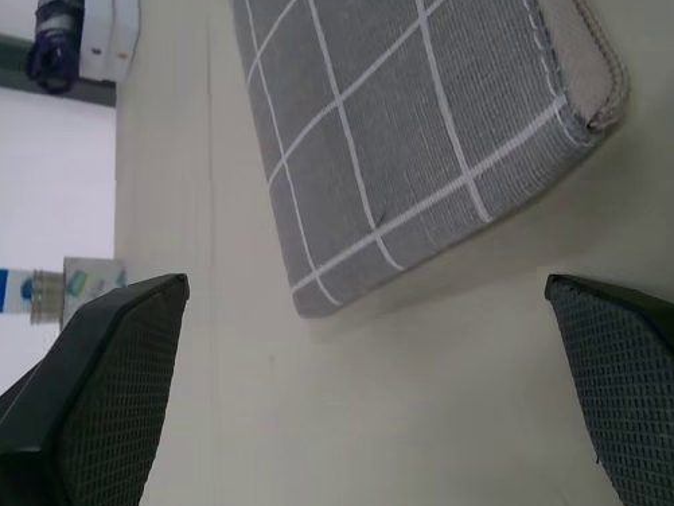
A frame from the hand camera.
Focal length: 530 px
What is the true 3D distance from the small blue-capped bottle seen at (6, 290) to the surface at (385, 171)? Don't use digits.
twenty inches
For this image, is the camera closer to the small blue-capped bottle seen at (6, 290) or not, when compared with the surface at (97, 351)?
no
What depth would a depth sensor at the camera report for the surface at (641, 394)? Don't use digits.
three inches
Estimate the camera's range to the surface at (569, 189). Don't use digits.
four inches
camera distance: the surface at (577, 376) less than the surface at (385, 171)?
yes
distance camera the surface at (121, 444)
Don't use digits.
three inches
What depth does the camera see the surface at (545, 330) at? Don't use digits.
four inches
